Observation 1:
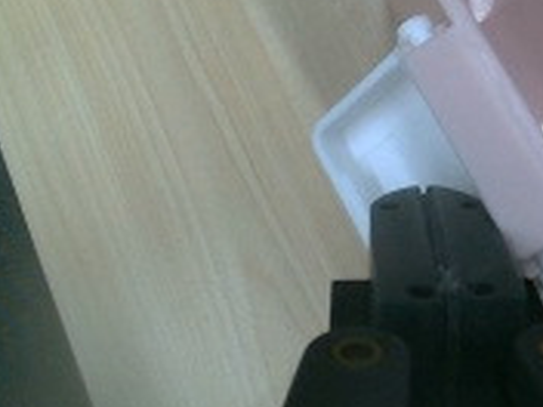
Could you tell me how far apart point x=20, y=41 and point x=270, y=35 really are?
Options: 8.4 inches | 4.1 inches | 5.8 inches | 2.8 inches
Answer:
4.1 inches
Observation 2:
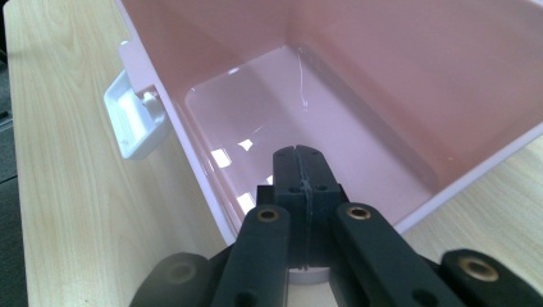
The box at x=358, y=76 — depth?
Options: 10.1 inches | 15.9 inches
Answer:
10.1 inches
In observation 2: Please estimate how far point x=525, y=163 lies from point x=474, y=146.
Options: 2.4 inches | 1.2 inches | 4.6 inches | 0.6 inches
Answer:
2.4 inches
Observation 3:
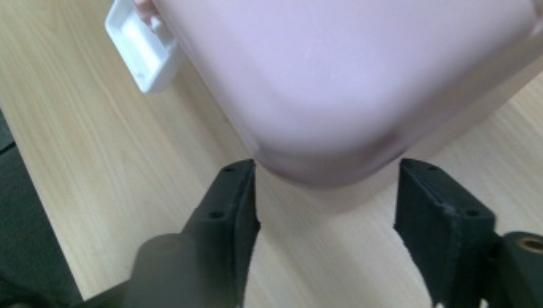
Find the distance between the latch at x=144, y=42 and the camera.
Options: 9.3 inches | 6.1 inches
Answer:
6.1 inches
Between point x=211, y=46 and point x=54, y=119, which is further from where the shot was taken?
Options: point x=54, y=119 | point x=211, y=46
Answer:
point x=54, y=119
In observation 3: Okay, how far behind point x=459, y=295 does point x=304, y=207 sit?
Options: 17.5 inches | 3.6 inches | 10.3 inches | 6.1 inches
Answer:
6.1 inches
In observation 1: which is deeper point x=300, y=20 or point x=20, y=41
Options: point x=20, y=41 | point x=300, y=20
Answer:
point x=20, y=41
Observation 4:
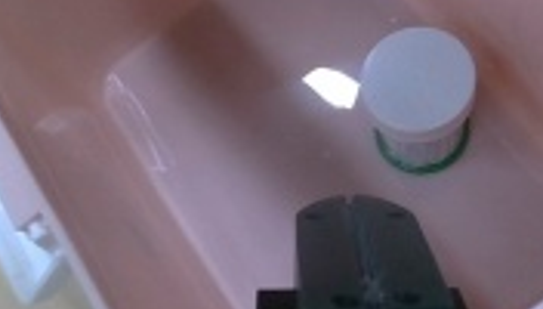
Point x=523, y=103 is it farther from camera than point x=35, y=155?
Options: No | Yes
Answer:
Yes
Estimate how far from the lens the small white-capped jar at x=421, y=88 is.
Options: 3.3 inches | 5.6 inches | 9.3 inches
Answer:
9.3 inches
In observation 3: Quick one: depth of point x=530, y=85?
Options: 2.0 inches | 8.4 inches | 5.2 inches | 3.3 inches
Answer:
8.4 inches
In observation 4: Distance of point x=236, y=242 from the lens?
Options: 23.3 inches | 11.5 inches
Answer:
11.5 inches
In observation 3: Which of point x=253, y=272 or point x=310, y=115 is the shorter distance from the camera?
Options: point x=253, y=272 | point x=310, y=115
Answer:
point x=310, y=115
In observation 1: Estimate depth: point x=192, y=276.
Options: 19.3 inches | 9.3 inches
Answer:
9.3 inches
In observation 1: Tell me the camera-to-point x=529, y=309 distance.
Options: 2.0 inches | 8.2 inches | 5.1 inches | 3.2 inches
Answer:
3.2 inches
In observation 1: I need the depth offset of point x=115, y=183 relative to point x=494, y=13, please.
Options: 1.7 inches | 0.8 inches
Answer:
1.7 inches
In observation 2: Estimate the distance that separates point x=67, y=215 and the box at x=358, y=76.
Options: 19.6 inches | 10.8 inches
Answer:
10.8 inches
